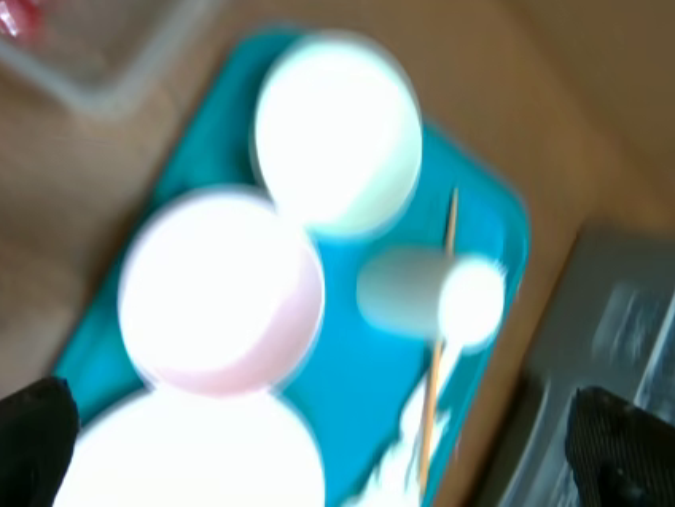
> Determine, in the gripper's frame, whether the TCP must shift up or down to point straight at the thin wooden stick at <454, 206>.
down
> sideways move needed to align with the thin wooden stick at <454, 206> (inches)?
right by 4.2 in
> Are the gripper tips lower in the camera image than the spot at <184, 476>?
no
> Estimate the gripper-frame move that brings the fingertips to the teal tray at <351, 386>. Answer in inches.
right by 0.8 in, down by 8.2 in and forward by 8.8 in
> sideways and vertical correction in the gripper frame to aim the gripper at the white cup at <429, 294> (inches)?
right by 2.6 in and down by 4.4 in
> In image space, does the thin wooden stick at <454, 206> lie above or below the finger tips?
above
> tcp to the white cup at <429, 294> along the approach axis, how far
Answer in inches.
8.0 in
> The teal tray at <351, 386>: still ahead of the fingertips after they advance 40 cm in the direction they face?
no
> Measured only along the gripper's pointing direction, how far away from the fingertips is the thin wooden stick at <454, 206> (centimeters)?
31.6 cm
